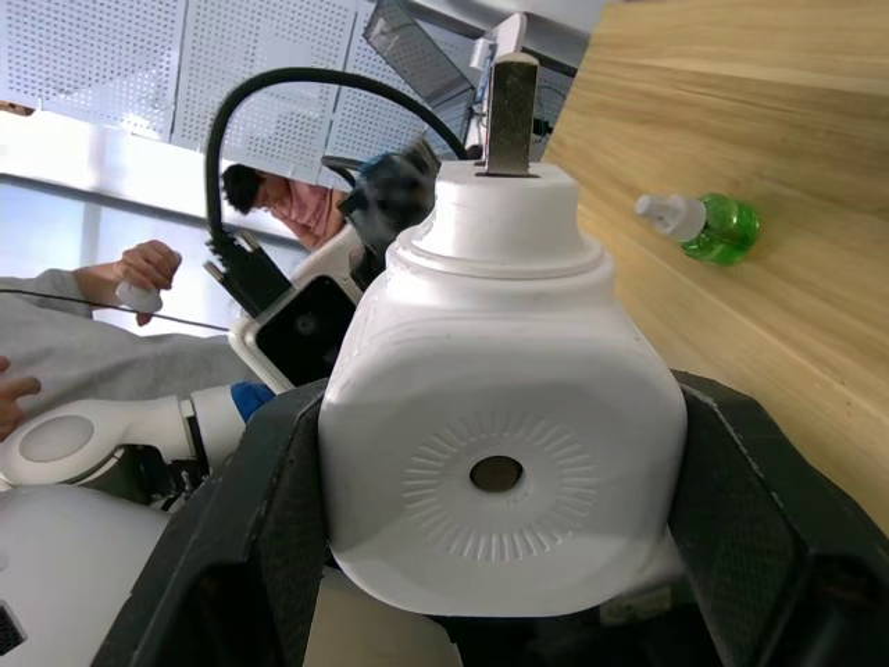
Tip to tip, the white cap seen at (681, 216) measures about 1.8 inches.
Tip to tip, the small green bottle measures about 3.2 inches.
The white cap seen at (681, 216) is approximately 1.0 inches in width.
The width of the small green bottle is 1.5 inches.
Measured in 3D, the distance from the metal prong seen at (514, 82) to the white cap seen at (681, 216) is 11.7 inches.
